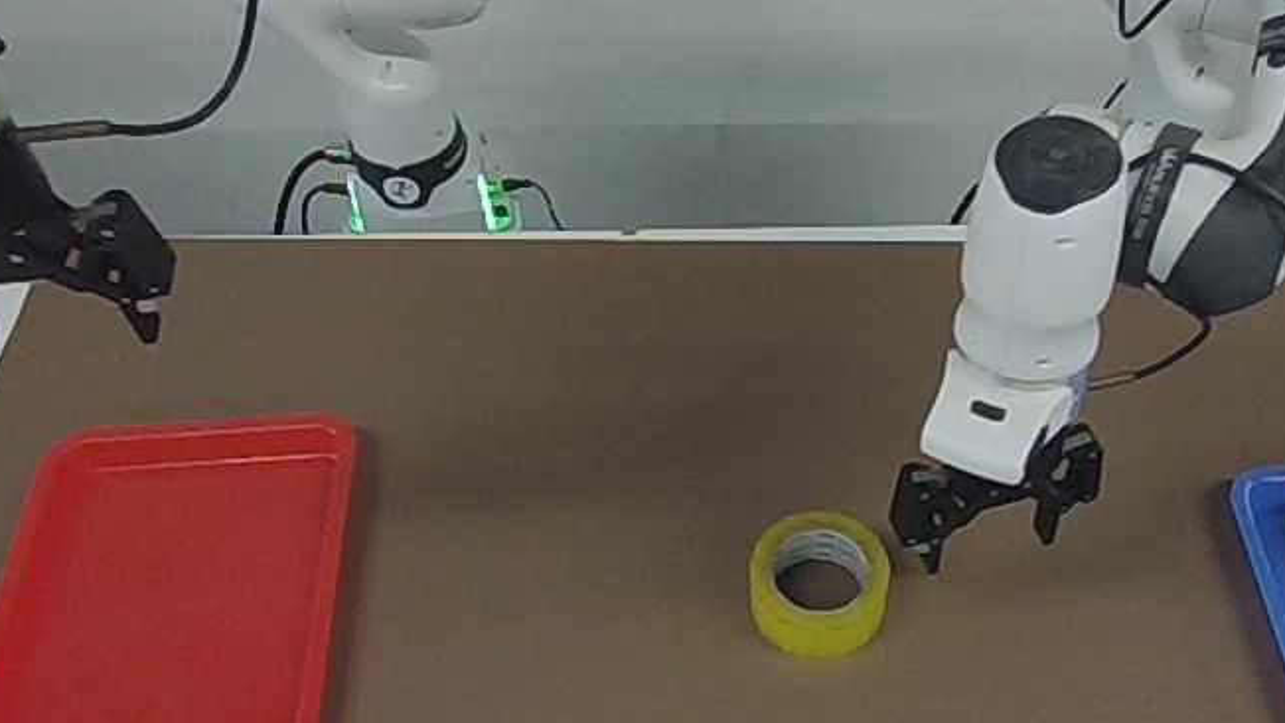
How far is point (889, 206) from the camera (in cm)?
204.8
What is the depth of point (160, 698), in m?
0.931
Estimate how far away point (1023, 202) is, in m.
0.644
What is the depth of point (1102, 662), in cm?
96.7
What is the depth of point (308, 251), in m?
1.219
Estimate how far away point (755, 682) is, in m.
0.954
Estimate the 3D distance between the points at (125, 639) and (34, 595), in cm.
8.6
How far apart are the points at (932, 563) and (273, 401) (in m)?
0.632
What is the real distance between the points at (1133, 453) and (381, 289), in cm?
74.1
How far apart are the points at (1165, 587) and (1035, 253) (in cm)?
45.7
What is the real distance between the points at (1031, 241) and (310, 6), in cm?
78.9
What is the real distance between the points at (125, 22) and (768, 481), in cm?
128.2
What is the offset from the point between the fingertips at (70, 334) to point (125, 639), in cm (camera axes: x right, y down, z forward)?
-10.6, 21.3, 25.1
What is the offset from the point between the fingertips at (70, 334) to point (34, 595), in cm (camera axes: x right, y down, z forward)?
-18.4, 17.9, 26.0
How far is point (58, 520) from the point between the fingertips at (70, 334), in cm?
37.6
